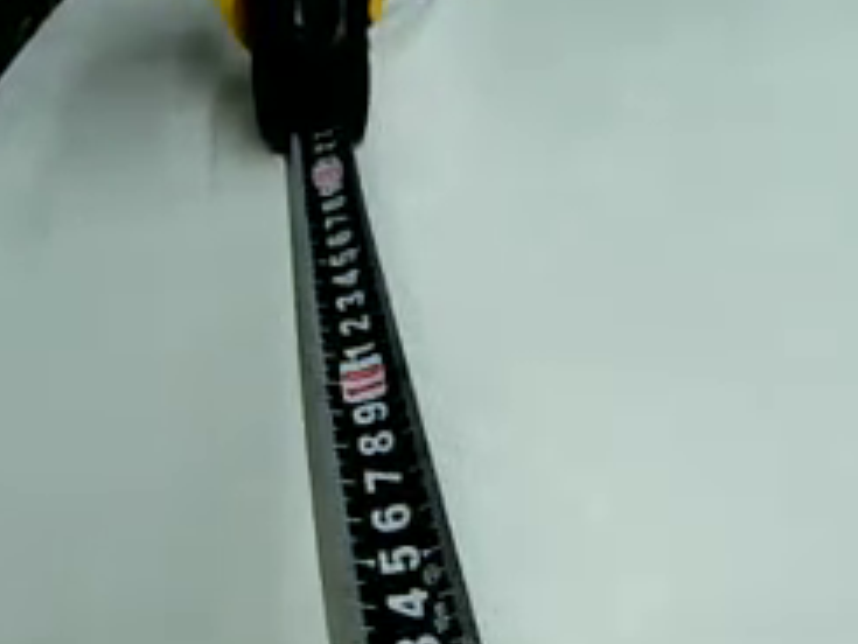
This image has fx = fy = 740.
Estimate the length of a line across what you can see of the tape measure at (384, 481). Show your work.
Real span ≈ 2.8 cm
Opposite edges: (315, 500), (433, 468)
Apparent span = √((433 − 315)² + (500 − 468)²) = 122 px
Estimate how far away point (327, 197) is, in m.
0.23
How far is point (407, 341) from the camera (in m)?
0.20
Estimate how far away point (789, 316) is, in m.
0.21
